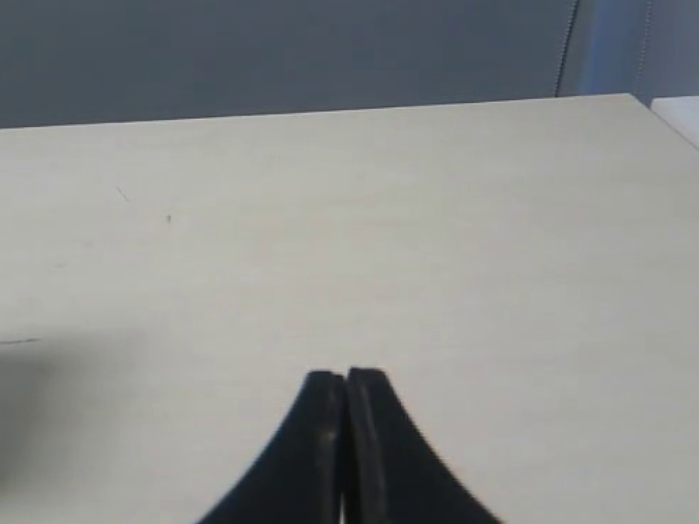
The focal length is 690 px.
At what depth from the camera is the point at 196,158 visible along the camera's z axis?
0.586 metres

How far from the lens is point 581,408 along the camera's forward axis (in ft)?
1.161

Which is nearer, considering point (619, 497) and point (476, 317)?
point (619, 497)

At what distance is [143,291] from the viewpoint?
1.443ft

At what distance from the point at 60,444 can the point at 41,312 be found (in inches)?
4.33

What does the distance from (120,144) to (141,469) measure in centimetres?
36.0

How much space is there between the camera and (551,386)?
36.7 cm

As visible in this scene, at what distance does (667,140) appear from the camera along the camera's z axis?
601mm

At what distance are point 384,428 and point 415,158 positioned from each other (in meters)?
0.498

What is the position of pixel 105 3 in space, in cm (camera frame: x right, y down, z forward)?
(-28.6, -30.3, 80.9)

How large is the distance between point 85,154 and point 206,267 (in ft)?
0.700

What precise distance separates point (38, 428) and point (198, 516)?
4.00 inches

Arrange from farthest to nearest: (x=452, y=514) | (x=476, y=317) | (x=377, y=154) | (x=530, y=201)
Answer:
(x=377, y=154), (x=530, y=201), (x=476, y=317), (x=452, y=514)

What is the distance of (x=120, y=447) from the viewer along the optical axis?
1.116 ft

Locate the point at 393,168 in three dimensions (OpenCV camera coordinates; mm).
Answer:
(36, -76, 566)

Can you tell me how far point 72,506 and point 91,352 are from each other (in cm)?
10.1

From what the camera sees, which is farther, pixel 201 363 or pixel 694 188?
pixel 694 188

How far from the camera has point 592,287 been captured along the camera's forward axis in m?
0.435

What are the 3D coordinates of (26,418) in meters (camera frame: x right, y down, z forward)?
(-0.162, 0.078, 0.356)

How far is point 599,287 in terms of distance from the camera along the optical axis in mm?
435

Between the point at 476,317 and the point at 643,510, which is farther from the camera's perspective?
the point at 476,317

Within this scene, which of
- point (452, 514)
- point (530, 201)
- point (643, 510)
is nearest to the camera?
point (452, 514)

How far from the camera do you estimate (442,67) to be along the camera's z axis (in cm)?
90.2
